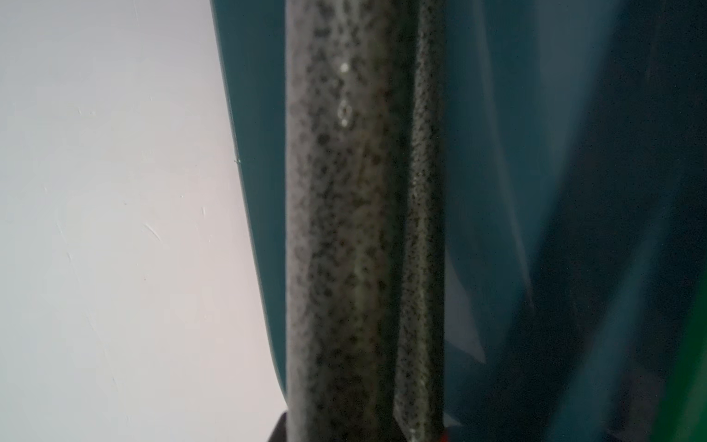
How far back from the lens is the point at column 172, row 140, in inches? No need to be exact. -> 9
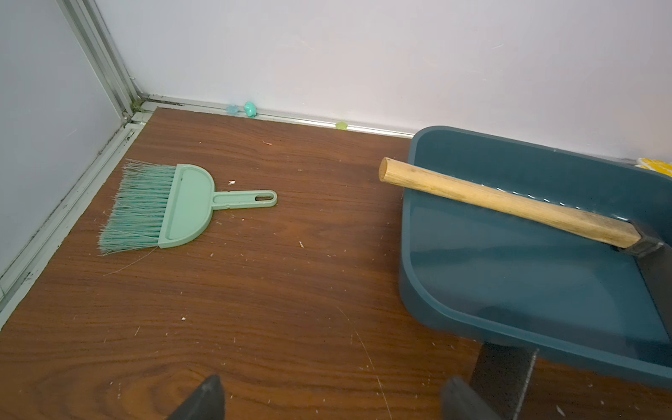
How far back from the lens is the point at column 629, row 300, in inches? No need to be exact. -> 13
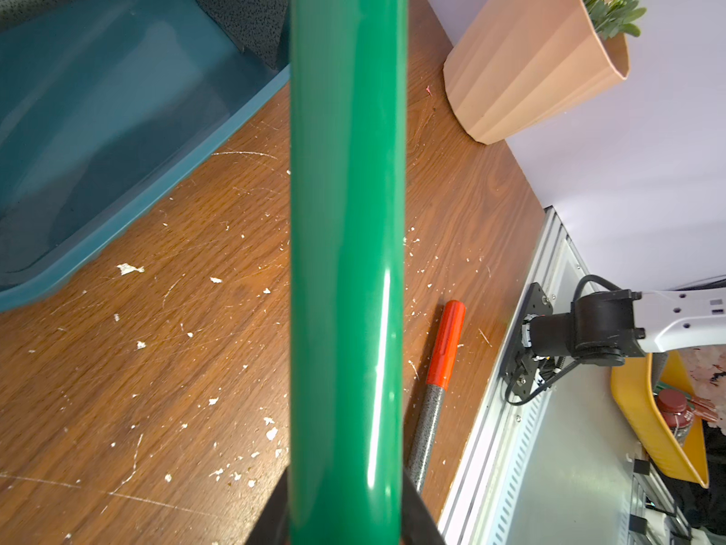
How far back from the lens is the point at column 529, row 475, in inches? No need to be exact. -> 18
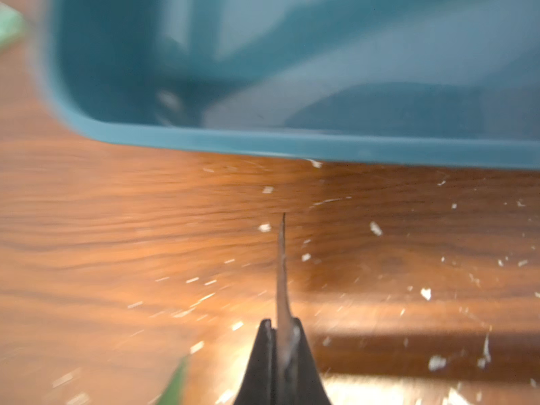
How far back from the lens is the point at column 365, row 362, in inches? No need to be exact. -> 5
